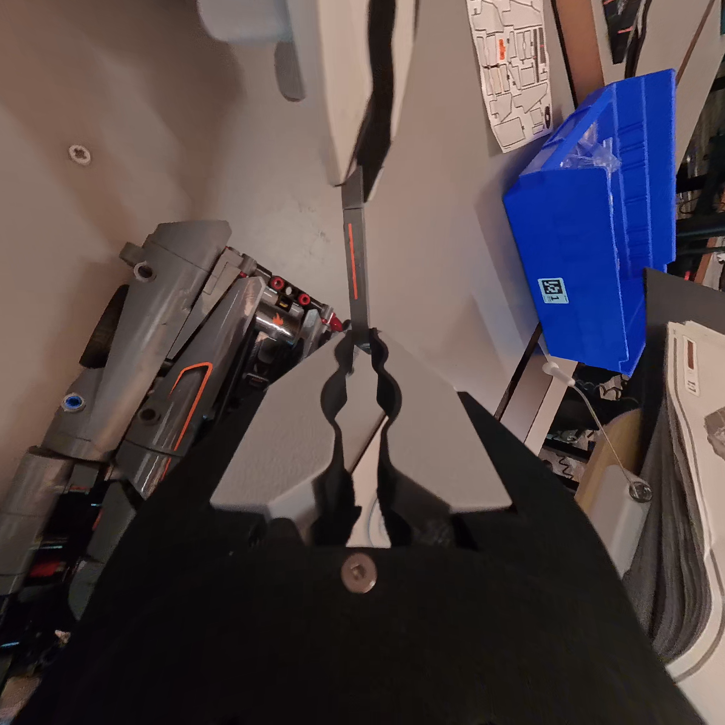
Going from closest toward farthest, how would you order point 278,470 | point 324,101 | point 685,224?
point 278,470 < point 324,101 < point 685,224

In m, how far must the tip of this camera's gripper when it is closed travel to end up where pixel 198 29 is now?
0.192

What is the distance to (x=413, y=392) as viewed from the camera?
95 mm

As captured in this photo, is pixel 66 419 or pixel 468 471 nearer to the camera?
pixel 468 471

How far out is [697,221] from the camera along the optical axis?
681 mm

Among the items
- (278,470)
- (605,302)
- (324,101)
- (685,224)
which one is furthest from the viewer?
(685,224)

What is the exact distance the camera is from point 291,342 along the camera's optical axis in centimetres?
15.5

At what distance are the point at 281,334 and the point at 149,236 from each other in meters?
0.066

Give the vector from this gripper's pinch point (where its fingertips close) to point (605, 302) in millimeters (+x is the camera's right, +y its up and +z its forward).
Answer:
(281, 55, 201)

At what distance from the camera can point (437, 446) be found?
0.077 meters

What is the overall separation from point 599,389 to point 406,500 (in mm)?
2075

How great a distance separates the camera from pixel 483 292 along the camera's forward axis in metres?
0.359

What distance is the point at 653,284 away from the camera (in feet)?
0.838

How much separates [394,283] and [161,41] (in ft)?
0.666

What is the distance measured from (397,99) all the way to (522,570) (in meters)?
0.148

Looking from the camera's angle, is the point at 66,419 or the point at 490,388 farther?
the point at 490,388

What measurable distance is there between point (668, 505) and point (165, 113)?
342mm

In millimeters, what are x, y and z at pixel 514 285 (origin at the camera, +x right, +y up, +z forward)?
(199, 101, 396)

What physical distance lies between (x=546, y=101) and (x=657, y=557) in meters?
0.480

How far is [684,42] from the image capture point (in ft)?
1.867

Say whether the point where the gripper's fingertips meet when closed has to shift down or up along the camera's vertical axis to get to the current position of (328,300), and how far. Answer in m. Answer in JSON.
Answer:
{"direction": "up", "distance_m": 0.034}

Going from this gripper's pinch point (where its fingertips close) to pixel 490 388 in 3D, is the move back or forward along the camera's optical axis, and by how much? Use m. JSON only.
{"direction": "forward", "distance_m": 0.246}

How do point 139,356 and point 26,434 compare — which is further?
point 26,434

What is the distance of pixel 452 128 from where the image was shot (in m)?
0.291

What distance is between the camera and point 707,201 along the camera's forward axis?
6.027 ft

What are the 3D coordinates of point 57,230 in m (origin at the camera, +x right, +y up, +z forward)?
(-0.147, 0.064, 0.147)

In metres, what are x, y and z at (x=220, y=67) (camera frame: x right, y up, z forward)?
(-0.082, 0.171, 0.176)
